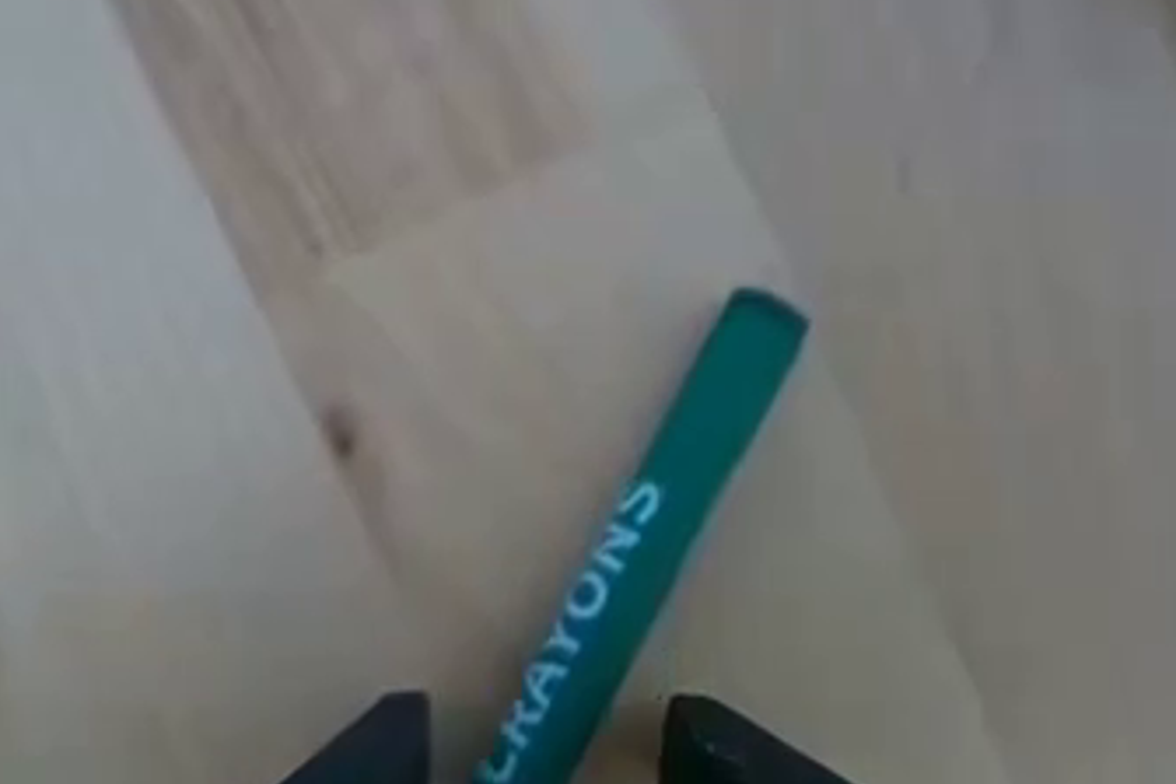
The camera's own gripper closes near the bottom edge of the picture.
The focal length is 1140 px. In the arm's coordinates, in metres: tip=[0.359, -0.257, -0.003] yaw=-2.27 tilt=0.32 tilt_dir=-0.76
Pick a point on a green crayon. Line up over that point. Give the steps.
Green crayon: pixel (621, 600)
Going straight down, the gripper lands at: (552, 755)
Gap right in the picture ≈ 0.006 m
Gap up in the picture ≈ 0.016 m
Picture right, in the arm's axes = (cos(yaw), sin(yaw)) = (cos(-2.27), sin(-2.27)) = (-0.644, -0.765)
Picture up, in the arm's axes = (-sin(yaw), cos(yaw)) = (0.765, -0.644)
Move = gap right * picture right + gap up * picture up = 0.006 * (-0.644, -0.765) + 0.016 * (0.765, -0.644) = (0.008, -0.015) m
Goal = tip + move = (0.359, -0.257) + (0.008, -0.015) = (0.367, -0.272) m
Distance to move = sqrt(0.008^2 + (-0.015)^2) = 0.017 m
Lined up before moving (within 0.02 m)? 0.017 < 0.02, so yes
